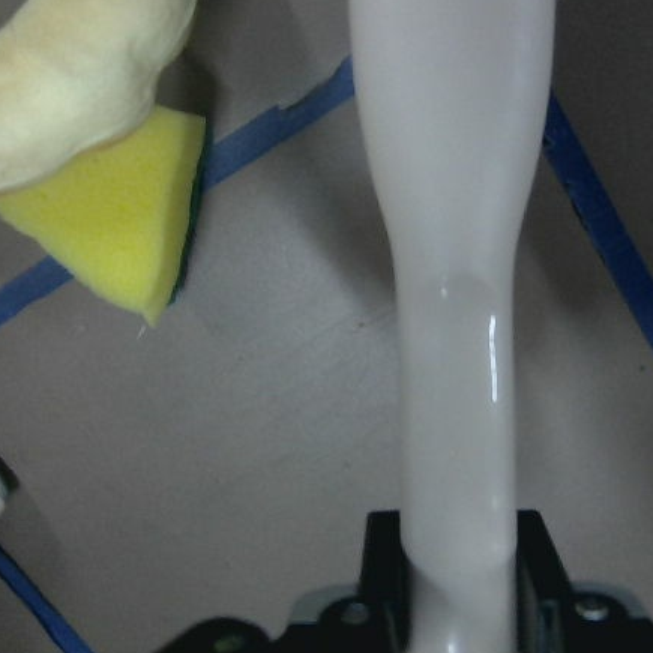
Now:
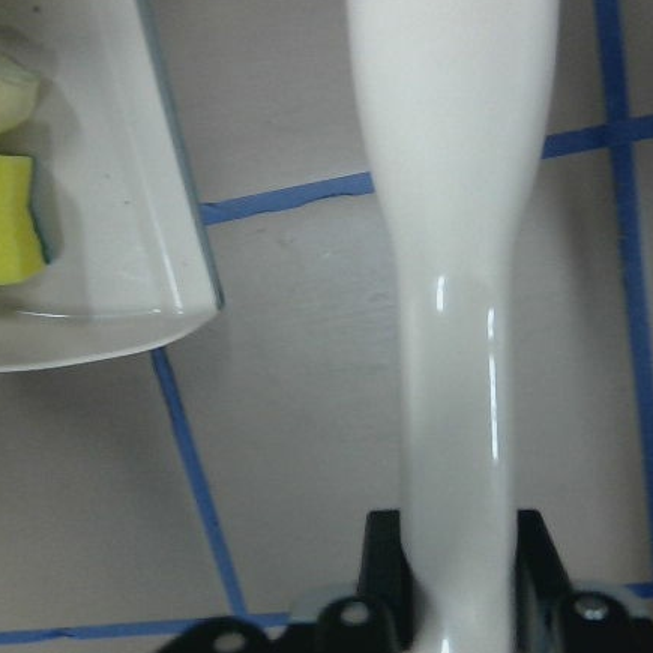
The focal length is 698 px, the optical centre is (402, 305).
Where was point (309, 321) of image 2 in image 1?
[164, 430]
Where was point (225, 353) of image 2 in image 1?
[74, 512]
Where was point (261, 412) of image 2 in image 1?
[155, 573]
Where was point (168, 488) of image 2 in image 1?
out of view
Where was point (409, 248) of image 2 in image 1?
moved
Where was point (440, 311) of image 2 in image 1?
moved
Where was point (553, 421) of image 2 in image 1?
[554, 449]
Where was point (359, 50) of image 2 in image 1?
moved
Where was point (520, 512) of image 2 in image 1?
on the gripper
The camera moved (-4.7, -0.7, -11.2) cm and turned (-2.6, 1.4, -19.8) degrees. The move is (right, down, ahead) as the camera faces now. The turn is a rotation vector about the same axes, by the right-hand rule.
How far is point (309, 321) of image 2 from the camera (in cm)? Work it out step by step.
Match in image 1: (164, 430)
Lens distortion: small
Corrected for the turn = (164, 430) rotated by (2.6, -1.4, 19.8) degrees = (123, 308)
Disparity in x = 123 - 309 = -186 px
Pixels from centre = 123 - 402 = -279 px
Depth = (focal length · move right - pixels from centre · move ahead) / disparity = (698 · (-4.7) - (-279) · (-11.2)) / (-186) = (-3280.6 - 3124.8) / (-186) = -6405.4 / (-186) = 34.4 cm
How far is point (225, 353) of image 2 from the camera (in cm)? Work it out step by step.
Match in image 1: (74, 512)
Lens distortion: small
Corrected for the turn = (74, 512) rotated by (2.6, -1.4, 19.8) degrees = (10, 355)
Disparity in x = 10 - 225 = -215 px
Pixels from centre = 10 - 402 = -392 px
Depth = (focal length · move right - pixels from centre · move ahead) / disparity = (698 · (-4.7) - (-392) · (-11.2)) / (-215) = (-3280.6 - 4390.4) / (-215) = -7671 / (-215) = 35.7 cm
